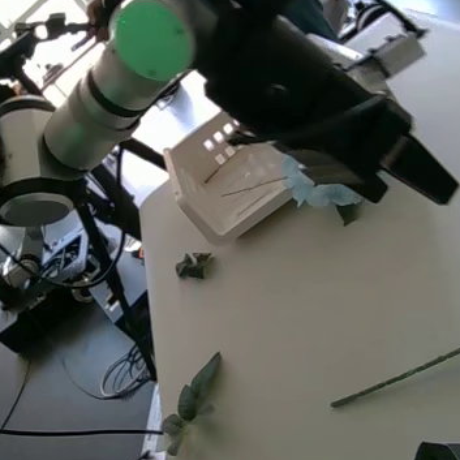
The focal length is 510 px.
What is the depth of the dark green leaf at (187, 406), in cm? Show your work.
Physical size ≈ 4.5 cm
Edges: (187, 386), (187, 421)
Size in the image = 421 − 386 = 35 px
Distance = focal length × physical size ÷ size in the image = 510 × 4.5 ÷ 35 = 65.6 cm
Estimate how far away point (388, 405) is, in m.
0.500
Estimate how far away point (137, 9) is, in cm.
35.7
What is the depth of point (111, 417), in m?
1.909
